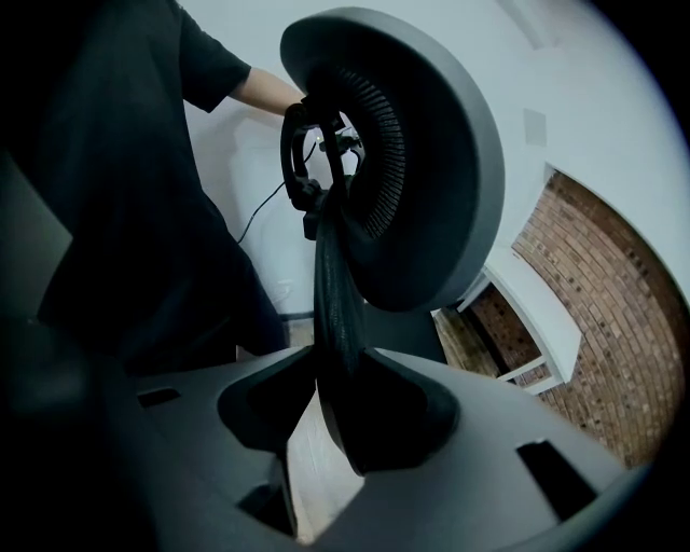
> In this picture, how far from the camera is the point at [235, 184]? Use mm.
479 mm
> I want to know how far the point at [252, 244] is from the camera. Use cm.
66.2 cm
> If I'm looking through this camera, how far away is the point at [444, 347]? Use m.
1.180 m
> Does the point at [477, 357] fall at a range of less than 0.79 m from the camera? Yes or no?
no
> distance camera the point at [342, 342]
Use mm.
86 mm
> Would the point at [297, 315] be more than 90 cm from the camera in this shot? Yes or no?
yes
